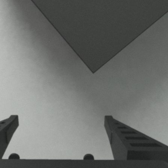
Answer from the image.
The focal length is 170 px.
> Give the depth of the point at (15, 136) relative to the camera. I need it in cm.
Somewhere near 22.6 cm.
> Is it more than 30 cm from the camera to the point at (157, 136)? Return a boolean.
False
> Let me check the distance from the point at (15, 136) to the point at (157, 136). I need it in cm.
It comes to 19.3 cm.
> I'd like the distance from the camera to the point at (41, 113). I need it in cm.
22.0 cm or so.
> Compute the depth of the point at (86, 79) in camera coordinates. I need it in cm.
Roughly 21.4 cm from the viewpoint.
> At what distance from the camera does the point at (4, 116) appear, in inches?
It's roughly 8.5 in from the lens.
